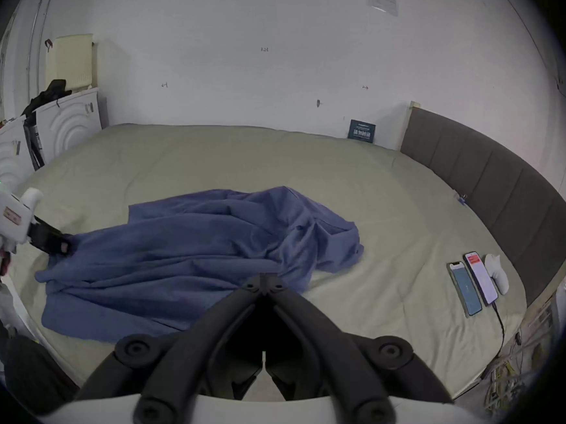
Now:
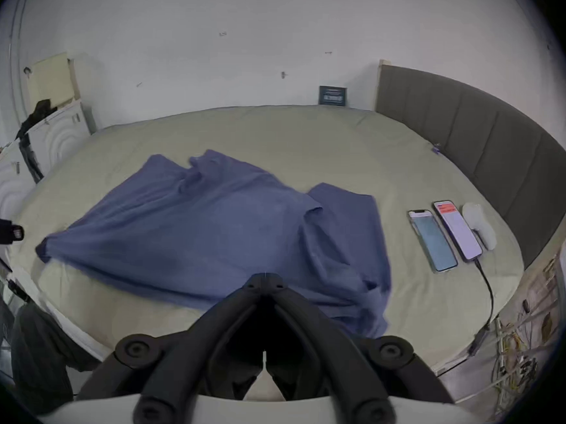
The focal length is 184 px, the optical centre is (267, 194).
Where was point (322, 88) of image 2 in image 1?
[353, 122]
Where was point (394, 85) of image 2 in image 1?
[424, 129]
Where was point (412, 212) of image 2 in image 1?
[451, 265]
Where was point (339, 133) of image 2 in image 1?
[379, 175]
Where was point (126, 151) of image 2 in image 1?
[147, 157]
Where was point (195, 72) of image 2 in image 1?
[228, 84]
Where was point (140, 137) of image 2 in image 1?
[163, 143]
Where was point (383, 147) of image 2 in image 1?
[419, 194]
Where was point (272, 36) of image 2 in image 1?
[313, 61]
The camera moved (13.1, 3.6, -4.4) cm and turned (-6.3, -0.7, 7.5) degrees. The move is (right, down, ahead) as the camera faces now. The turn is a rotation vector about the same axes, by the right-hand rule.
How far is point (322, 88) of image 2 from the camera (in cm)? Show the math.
Same point in image 1: (353, 122)
Lens distortion: too large to triangulate
Estimated depth ≈ 97.3 cm
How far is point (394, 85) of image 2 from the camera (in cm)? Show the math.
Same point in image 1: (424, 129)
Lens distortion: too large to triangulate
Estimated depth ≈ 68.8 cm
